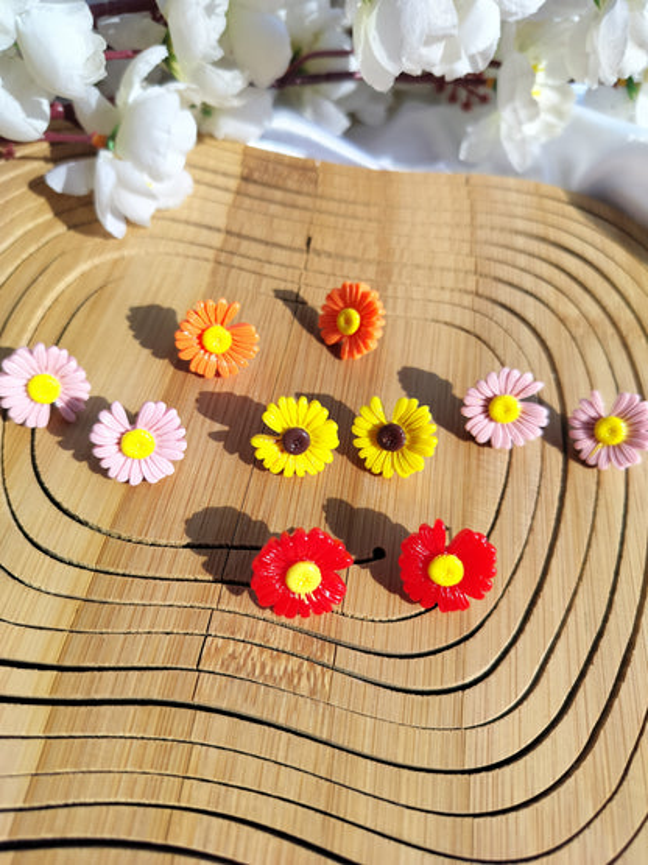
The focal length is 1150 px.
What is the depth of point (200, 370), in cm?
18.4
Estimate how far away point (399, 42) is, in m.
0.17
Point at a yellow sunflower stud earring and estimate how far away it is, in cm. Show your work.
Location: (296, 437)
Edge pixels: (262, 462), (327, 413)
Apparent span = √((327 − 262)² + (462 − 413)²) = 81 px
Physical span ≈ 1.2 cm
Distance = focal length × physical span / apparent span = 1150 × 1.2 / 81 = 17.0 cm
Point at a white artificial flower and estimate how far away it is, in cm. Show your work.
Location: (133, 148)
Edge pixels: (108, 229), (162, 47)
Apparent span = √((162 − 108)² + (229 − 47)²) = 190 px
Physical span ≈ 3.1 cm
Distance = focal length × physical span / apparent span = 1150 × 3.1 / 190 = 18.8 cm
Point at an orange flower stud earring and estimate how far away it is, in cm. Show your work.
Location: (215, 340)
Edge pixels: (184, 320), (250, 359)
Apparent span = √((250 − 184)² + (359 − 320)²) = 77 px
Physical span ≈ 1.2 cm
Distance = focal length × physical span / apparent span = 1150 × 1.2 / 77 = 17.9 cm
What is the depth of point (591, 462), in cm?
18.2
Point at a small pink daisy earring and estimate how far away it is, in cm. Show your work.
Location: (139, 443)
Edge pixels: (94, 444), (184, 440)
Apparent span = √((184 − 94)² + (444 − 440)²) = 90 px
Physical span ≈ 1.4 cm
Distance = focal length × physical span / apparent span = 1150 × 1.4 / 90 = 17.9 cm
